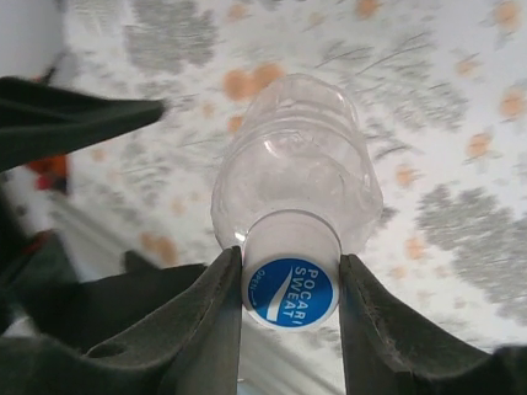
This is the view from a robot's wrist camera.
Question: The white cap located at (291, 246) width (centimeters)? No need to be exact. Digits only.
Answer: 3

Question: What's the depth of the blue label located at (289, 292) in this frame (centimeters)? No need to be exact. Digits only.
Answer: 14

